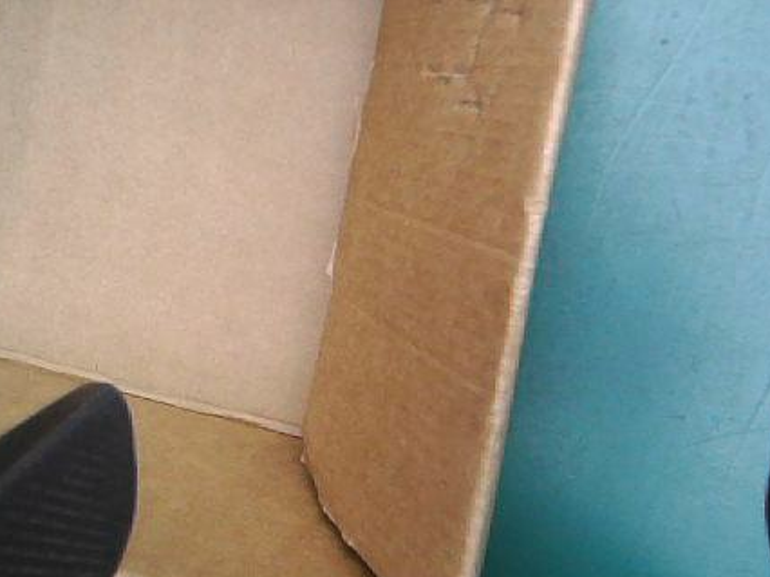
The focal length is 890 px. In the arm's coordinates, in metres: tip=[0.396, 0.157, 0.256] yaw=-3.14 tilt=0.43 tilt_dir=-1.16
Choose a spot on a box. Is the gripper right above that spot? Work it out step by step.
Box: at (219, 163)
Going straight down, the gripper lands at: (503, 381)
Error right in the image ≈ -0.109 m
Error up in the image ≈ 0.054 m
Image right, in the arm's axes = (cos(yaw), sin(yaw)) = (cos(-3.14), sin(-3.14)) = (-1.000, -0.002)
Image up, in the arm's axes = (-sin(yaw), cos(yaw)) = (0.002, -1.000)
Move = error right × image right + error up × image up = -0.109 × (-1.000, -0.002) + 0.054 × (0.002, -1.000) = (0.109, -0.054) m
New position = tip + move = (0.396, 0.157) + (0.109, -0.054) = (0.505, 0.103) m
Distance to move = √(0.109² + (-0.054)²) = 0.122 m
Lined up (within 0.02 m)? 0.122 ≥ 0.02, so no
